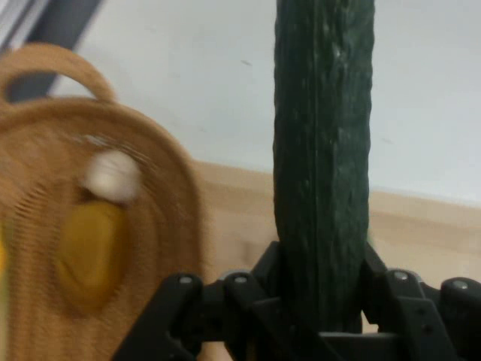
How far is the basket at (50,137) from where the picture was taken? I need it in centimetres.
42.1 centimetres.
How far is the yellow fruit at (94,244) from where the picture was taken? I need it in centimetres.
37.8 centimetres.
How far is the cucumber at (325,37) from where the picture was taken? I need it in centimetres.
13.8 centimetres.
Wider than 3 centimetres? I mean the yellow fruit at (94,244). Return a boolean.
True
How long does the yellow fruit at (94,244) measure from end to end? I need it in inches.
3.6 inches.
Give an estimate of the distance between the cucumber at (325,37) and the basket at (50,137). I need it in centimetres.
34.7 centimetres.
